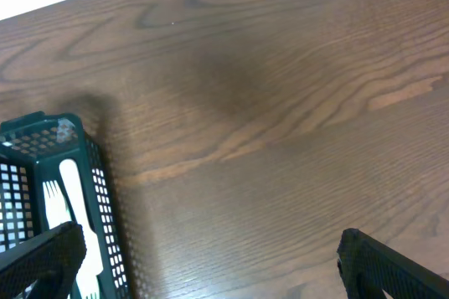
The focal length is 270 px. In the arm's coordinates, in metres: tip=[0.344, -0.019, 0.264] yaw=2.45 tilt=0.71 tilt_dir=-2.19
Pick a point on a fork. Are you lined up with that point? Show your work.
Fork: pixel (58, 214)
Going straight down, the gripper lands at: (223, 229)
Gap right in the picture ≈ -0.220 m
Gap up in the picture ≈ 0.018 m
Picture right, in the arm's axes = (cos(yaw), sin(yaw)) = (cos(2.45), sin(2.45)) = (-0.770, 0.638)
Picture up, in the arm's axes = (-sin(yaw), cos(yaw)) = (-0.638, -0.770)
Move = gap right · picture right + gap up · picture up = -0.220 · (-0.770, 0.638) + 0.018 · (-0.638, -0.770) = (0.158, -0.154) m
Target = tip + move = (0.344, -0.019) + (0.158, -0.154) = (0.502, -0.173) m
Distance to move = √(0.158² + (-0.154)²) = 0.221 m
Lined up (within 0.02 m)? 0.221 ≥ 0.02, so no
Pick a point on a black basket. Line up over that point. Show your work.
Black basket: pixel (19, 155)
Going straight down, the gripper lands at: (223, 229)
Gap right in the picture ≈ -0.265 m
Gap up in the picture ≈ 0.093 m
Picture right, in the arm's axes = (cos(yaw), sin(yaw)) = (cos(2.45), sin(2.45)) = (-0.770, 0.638)
Picture up, in the arm's axes = (-sin(yaw), cos(yaw)) = (-0.638, -0.770)
Move = gap right · picture right + gap up · picture up = -0.265 · (-0.770, 0.638) + 0.093 · (-0.638, -0.770) = (0.145, -0.241) m
Target = tip + move = (0.344, -0.019) + (0.145, -0.241) = (0.489, -0.260) m
Distance to move = √(0.145² + (-0.241)²) = 0.281 m
Lined up before moving (within 0.02 m)? 0.281 ≥ 0.02, so no
